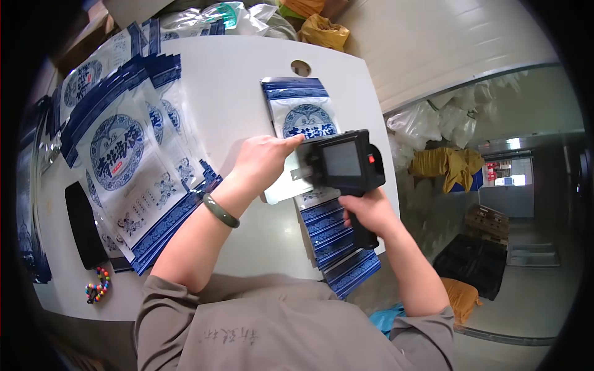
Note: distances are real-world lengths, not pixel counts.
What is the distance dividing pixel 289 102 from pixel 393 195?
375 millimetres

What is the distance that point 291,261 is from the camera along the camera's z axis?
39.5 cm

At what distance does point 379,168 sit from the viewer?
279mm

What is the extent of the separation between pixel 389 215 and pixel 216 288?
331 millimetres

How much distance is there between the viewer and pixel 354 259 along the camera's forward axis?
426 millimetres

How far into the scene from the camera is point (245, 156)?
0.918 feet

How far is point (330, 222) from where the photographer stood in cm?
38.5

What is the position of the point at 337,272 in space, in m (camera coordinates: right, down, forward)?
(0.079, 0.172, 0.403)

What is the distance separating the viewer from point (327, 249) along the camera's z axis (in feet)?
1.217

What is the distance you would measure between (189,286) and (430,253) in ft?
7.621

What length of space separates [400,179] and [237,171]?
5.060 ft

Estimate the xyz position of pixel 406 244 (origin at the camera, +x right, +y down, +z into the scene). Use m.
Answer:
(0.165, 0.075, 0.261)

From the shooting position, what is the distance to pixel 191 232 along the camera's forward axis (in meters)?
0.223

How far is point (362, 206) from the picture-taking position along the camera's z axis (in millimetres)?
291

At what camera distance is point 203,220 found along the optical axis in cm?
23.2

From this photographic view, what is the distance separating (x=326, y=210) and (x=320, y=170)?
0.083 m

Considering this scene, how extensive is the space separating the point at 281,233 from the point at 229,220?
0.556ft

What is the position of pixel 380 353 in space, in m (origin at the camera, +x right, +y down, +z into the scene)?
(0.096, 0.191, 0.157)
